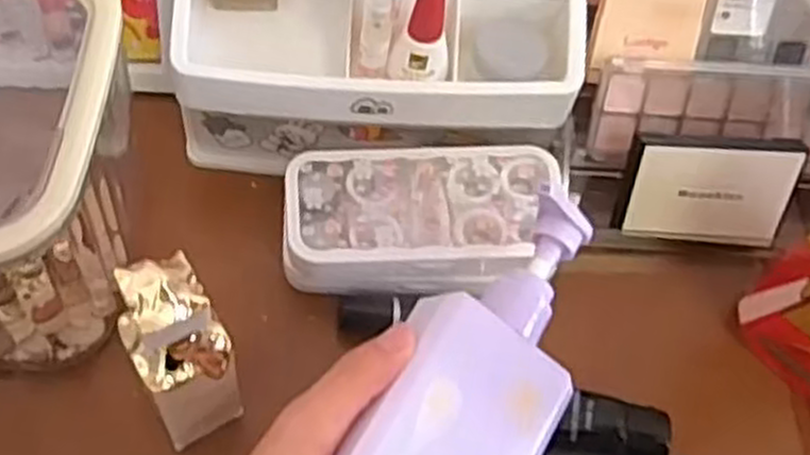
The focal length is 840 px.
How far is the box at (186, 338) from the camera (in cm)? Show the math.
Edge pixels: (134, 262), (217, 429)
Actual size ~ 7.6 cm
Apparent size = sqrt((217 - 134)**2 + (429 - 262)**2) = 186 px
Distance from the camera = focal length * actual size / apparent size = 840 * 7.6 / 186 = 34.3 cm
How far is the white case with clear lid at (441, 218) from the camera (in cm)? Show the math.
Edge pixels: (284, 185), (567, 180)
Actual size ~ 14.2 cm
Apparent size = sqrt((567 - 284)**2 + (185 - 180)**2) = 283 px
Distance from the camera = focal length * actual size / apparent size = 840 * 14.2 / 283 = 42.1 cm
